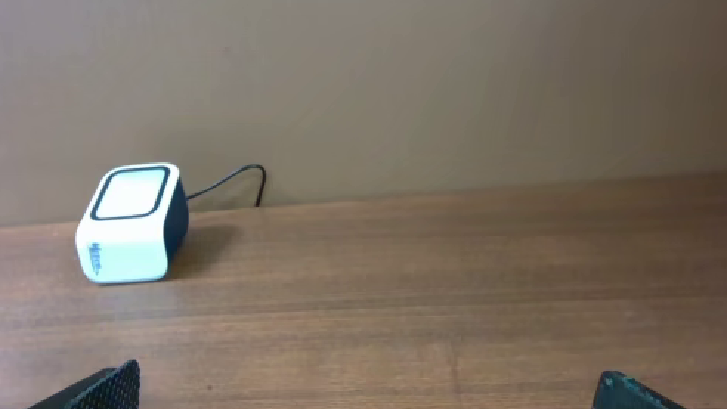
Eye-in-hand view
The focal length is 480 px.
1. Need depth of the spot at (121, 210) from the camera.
That's 19.3 inches.
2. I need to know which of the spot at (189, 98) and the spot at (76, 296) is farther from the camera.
The spot at (189, 98) is deeper.
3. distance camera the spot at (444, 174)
About 24.8 inches from the camera.
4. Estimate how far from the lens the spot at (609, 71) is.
Around 22.6 inches.
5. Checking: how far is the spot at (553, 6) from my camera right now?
Maybe 21.4 inches.
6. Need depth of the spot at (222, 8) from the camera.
Depth: 21.3 inches.
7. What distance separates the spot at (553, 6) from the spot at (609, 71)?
About 4.2 inches, straight-line.
